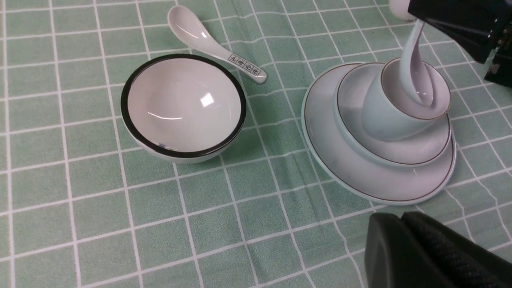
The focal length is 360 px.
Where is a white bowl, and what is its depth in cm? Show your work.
Position in the image: (184, 109)
Endpoints: (125, 84), (239, 131)
Span in the image = sqrt((239 - 125)**2 + (131 - 84)**2) = 123 px
Actual span ~ 11.2 cm
Distance from the camera = focal length * actual span / span in the image = 360 * 11.2 / 123 = 32.8 cm
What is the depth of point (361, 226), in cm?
37.0
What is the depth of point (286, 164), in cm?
38.6
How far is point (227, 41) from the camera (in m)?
0.441
